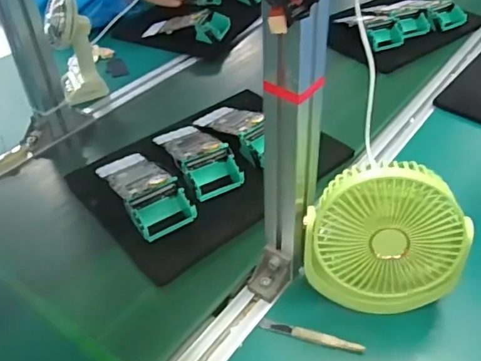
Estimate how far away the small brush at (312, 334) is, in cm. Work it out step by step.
Edges: (261, 322), (364, 351)
Physical size parallel to the image plane ≈ 11.3 cm
Size in pixels = √((364 - 261)² + (351 - 322)²) = 107 px
Focal length ≈ 500 px
Distance from the camera = focal length · physical size / size in pixels = 500 · 11.3 / 107 = 52.8 cm
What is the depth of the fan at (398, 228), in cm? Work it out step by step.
Edges: (304, 234), (473, 234)
Physical size parallel to the image plane ≈ 17.5 cm
Size in pixels = 473 - 304 = 169 px
Distance from the camera = focal length · physical size / size in pixels = 500 · 17.5 / 169 = 51.8 cm
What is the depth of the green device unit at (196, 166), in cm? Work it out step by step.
Edges: (179, 128), (226, 192)
Physical size parallel to the image plane ≈ 11.5 cm
Size in pixels = √((226 - 179)² + (192 - 128)²) = 79 px
Distance from the camera = focal length · physical size / size in pixels = 500 · 11.5 / 79 = 72.8 cm
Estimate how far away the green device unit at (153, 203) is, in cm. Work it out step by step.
Edges: (123, 157), (176, 230)
Physical size parallel to the image plane ≈ 12.0 cm
Size in pixels = √((176 - 123)² + (230 - 157)²) = 90 px
Distance from the camera = focal length · physical size / size in pixels = 500 · 12.0 / 90 = 66.7 cm
